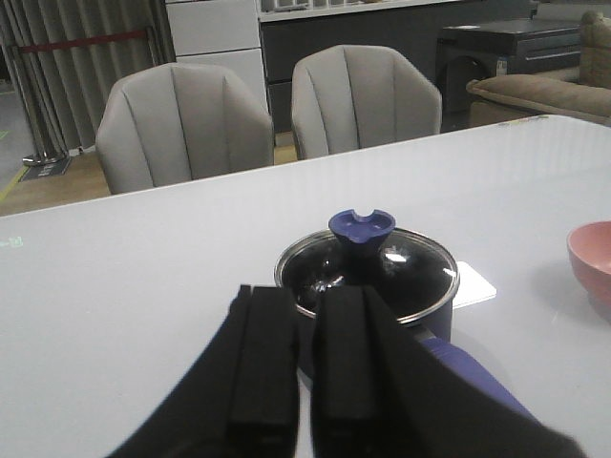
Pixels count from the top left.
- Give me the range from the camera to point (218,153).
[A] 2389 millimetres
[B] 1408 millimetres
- [B] 1408 millimetres
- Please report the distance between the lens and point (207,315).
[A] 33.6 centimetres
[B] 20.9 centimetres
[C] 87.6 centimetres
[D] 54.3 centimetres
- [D] 54.3 centimetres
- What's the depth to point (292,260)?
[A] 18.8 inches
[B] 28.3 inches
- [A] 18.8 inches
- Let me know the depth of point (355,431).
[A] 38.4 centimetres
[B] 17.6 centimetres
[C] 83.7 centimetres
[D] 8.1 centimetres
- [D] 8.1 centimetres
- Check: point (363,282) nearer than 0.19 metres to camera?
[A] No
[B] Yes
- [A] No
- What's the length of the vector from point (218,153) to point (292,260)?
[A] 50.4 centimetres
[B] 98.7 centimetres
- [B] 98.7 centimetres
